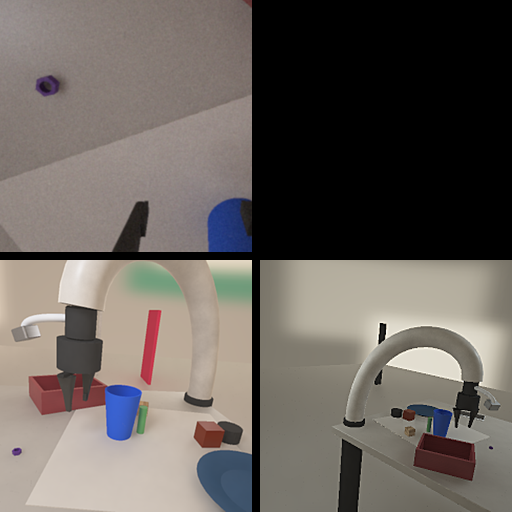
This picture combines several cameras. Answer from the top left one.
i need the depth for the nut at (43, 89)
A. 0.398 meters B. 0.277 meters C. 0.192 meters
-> C
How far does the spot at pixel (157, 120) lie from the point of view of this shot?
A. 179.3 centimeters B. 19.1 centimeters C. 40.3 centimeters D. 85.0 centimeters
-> B
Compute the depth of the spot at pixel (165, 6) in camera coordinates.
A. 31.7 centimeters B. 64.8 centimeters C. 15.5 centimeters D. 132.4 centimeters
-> C
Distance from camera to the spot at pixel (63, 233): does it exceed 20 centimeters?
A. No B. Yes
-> B
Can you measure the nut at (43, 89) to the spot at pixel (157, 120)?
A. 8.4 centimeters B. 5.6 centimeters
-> A
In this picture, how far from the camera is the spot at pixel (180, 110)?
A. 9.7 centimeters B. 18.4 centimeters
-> B
